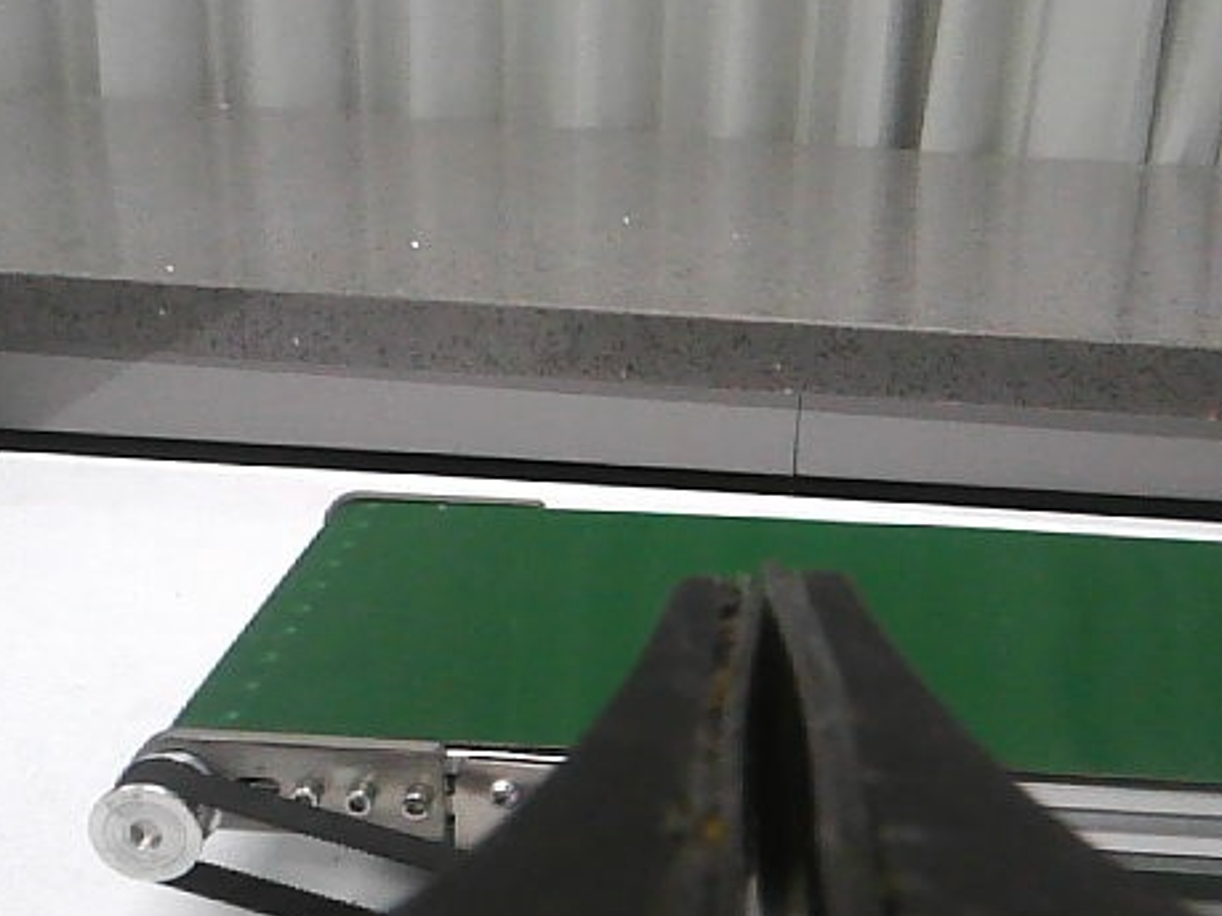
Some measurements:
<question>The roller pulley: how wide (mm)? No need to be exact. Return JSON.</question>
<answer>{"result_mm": 28}</answer>
